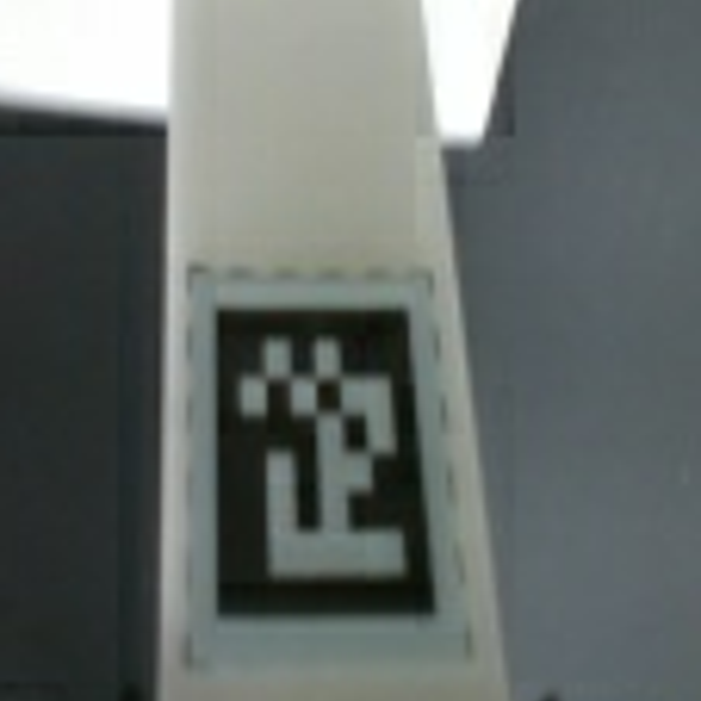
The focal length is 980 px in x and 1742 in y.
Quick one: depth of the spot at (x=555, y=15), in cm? 23.3 centimeters
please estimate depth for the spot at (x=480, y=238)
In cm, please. 26.2 centimeters
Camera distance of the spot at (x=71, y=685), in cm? 33.4 centimeters
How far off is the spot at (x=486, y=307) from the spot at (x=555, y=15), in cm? 5.7 centimeters
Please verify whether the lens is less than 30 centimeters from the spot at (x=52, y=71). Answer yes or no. Yes
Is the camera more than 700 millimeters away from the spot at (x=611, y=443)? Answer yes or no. No
